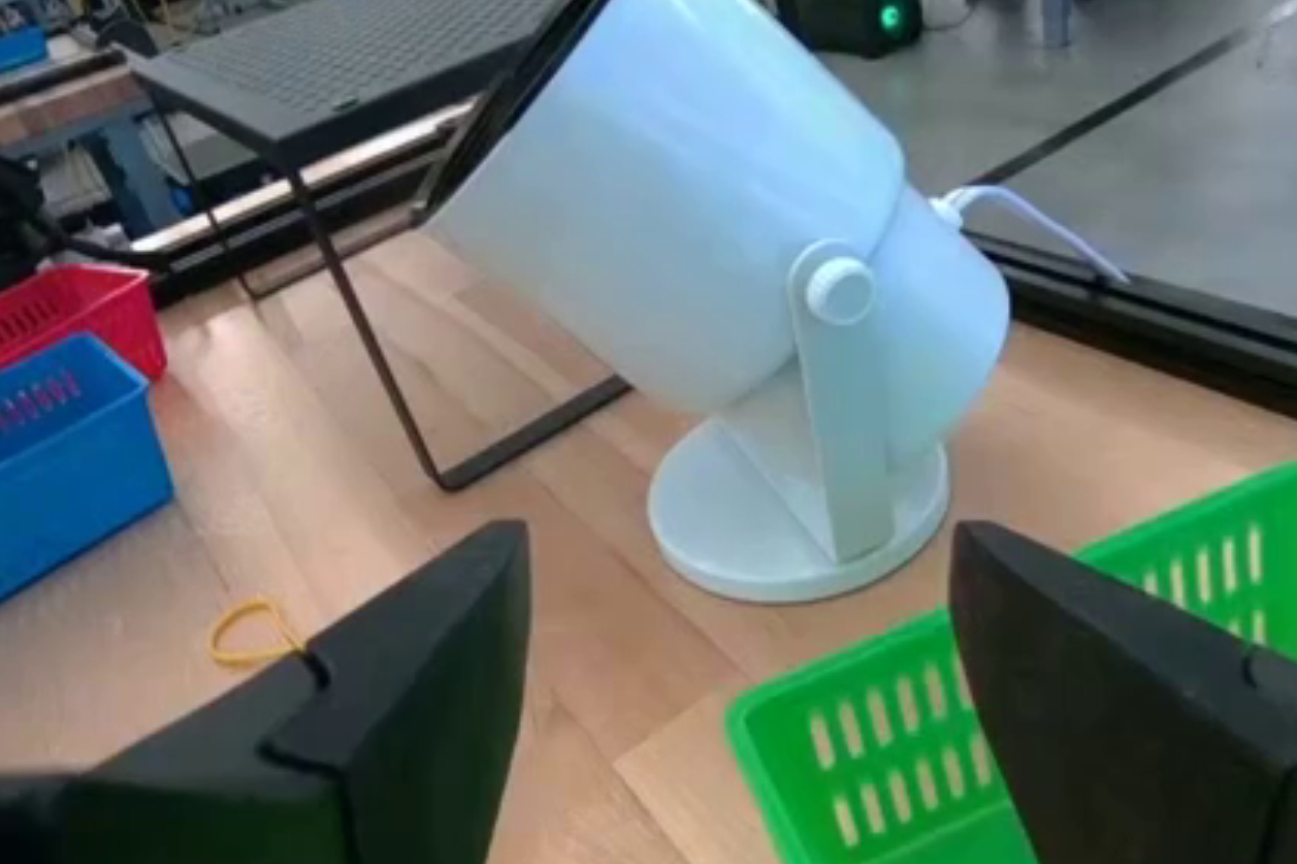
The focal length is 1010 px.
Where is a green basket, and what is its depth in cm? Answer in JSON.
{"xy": [1286, 555], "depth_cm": 23.6}
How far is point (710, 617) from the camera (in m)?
0.32
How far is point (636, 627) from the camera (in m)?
0.32
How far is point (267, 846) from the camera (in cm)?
4.9
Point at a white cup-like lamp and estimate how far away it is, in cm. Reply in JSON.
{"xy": [673, 193], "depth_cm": 23.6}
